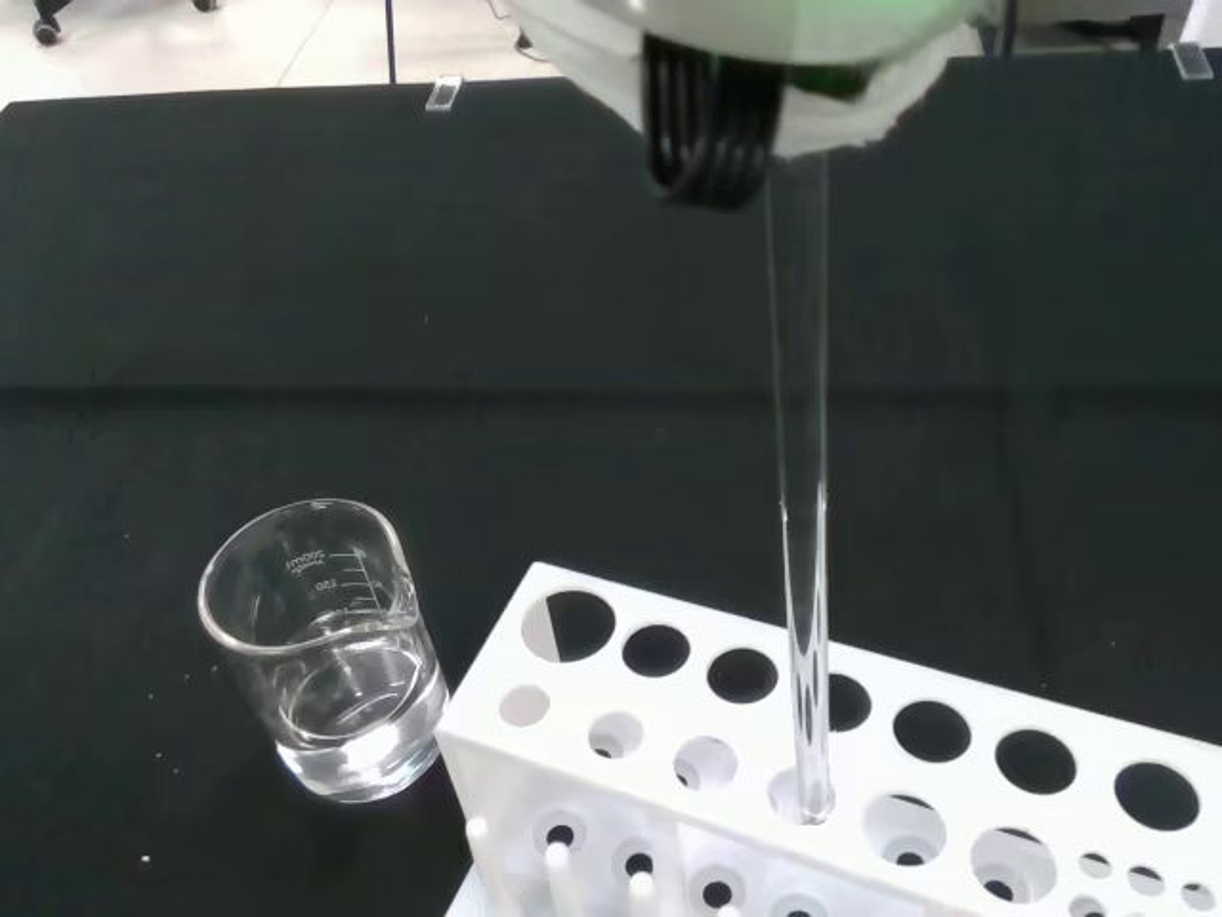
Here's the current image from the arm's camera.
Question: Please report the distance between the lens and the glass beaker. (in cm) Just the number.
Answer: 45.0

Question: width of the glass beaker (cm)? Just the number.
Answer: 6.4

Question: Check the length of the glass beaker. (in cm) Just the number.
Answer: 11.6

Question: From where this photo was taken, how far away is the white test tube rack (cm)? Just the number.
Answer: 36.3

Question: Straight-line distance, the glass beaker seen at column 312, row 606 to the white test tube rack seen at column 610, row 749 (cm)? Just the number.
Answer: 14.8

